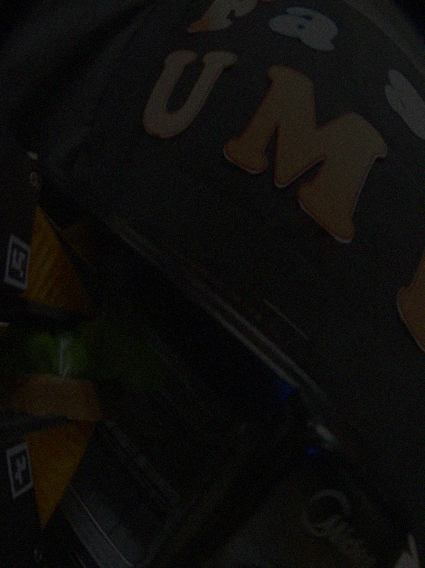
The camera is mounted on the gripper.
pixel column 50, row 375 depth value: 89mm
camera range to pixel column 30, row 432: 66mm
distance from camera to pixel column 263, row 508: 70mm
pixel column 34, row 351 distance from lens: 89mm
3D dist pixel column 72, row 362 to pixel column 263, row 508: 86mm
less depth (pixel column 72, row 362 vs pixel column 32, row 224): Pixel column 32, row 224
